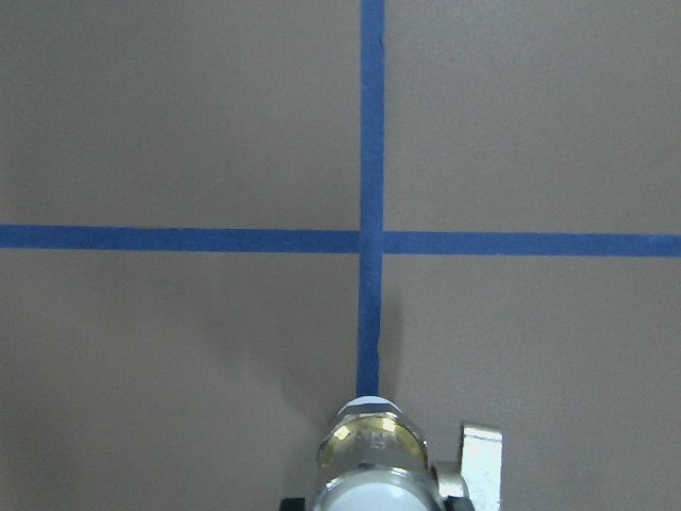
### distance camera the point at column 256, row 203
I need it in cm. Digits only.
22.1

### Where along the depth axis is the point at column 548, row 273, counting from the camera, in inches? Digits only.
8.9

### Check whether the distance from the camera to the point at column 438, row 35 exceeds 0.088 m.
Yes.

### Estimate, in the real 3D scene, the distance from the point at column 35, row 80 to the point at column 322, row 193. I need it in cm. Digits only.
12.8

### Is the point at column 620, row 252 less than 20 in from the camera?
Yes.

